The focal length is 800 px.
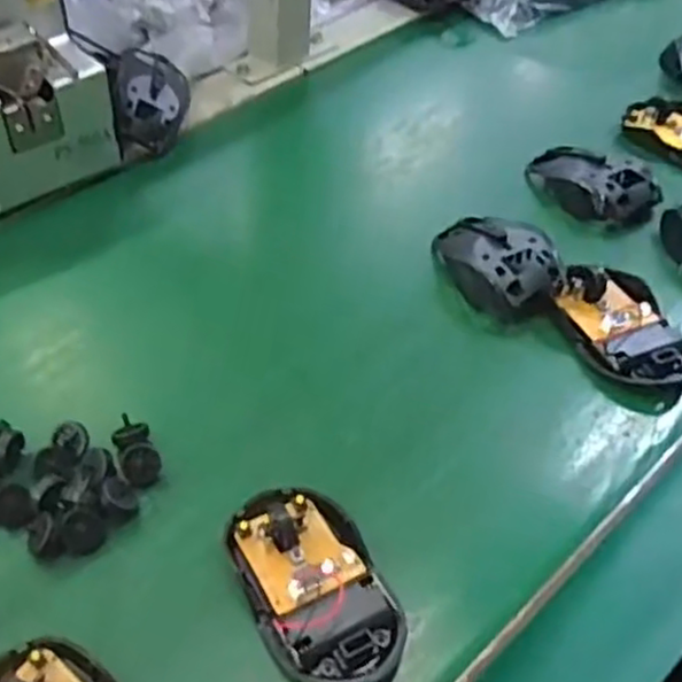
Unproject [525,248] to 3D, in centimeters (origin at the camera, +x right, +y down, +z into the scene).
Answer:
(10.8, -5.5, 49.4)

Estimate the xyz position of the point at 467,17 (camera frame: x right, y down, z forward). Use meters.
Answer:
(0.114, -0.298, 0.759)

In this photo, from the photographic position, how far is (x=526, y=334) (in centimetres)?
48.4

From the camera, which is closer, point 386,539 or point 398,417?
point 386,539

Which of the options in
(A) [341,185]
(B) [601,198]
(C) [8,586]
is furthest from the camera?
(A) [341,185]

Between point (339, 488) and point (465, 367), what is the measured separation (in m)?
0.112

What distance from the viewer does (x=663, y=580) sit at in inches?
14.68

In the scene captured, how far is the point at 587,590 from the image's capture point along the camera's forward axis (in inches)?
14.62

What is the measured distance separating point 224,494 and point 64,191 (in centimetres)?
27.8

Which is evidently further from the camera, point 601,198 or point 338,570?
point 601,198

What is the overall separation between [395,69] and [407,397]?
15.19 inches

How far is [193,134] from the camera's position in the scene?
2.012ft

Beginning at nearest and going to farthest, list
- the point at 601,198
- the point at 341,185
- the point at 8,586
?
the point at 8,586 → the point at 601,198 → the point at 341,185

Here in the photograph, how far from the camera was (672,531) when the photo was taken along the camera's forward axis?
0.393 m

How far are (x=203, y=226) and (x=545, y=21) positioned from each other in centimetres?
41.2

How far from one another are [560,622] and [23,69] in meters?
0.439

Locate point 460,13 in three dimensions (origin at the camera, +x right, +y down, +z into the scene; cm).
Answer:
(10.9, -30.4, 76.2)

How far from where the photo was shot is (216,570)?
36.4cm

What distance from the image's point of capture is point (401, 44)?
74.0cm

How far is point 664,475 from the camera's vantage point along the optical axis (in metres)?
0.420

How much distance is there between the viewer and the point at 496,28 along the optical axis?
746 millimetres

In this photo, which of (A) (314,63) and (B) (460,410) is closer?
(B) (460,410)

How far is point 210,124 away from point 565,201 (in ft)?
0.891
